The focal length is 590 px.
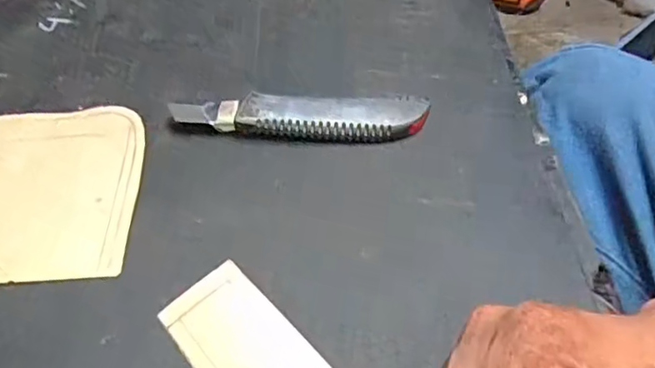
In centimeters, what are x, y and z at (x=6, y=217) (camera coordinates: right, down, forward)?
(-18.6, 2.0, 34.2)

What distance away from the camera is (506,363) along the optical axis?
0.188 m

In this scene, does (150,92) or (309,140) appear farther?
(150,92)

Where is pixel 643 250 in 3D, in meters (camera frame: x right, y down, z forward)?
(0.235, 0.049, 0.440)

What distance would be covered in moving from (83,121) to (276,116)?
13.3 centimetres

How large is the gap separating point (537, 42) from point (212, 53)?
1.608 meters

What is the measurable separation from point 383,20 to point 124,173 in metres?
0.258

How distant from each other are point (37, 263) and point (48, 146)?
0.324ft

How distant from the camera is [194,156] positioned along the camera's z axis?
15.03 inches

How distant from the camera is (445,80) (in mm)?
439

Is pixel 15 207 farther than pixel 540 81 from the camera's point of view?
No

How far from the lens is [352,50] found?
1.507 feet

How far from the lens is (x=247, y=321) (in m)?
0.285

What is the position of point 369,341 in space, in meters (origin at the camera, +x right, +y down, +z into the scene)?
(0.020, 0.076, 0.285)

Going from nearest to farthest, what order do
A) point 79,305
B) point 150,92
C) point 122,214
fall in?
point 79,305
point 122,214
point 150,92

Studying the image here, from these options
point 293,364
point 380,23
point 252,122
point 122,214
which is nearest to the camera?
point 293,364

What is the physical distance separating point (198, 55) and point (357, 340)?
11.01 inches

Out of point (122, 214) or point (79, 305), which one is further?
point (122, 214)

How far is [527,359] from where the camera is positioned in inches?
7.33

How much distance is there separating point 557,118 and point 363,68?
154 mm

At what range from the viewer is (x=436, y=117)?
39.9 cm

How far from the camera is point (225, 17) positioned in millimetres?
508

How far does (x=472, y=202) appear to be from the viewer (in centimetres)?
35.6
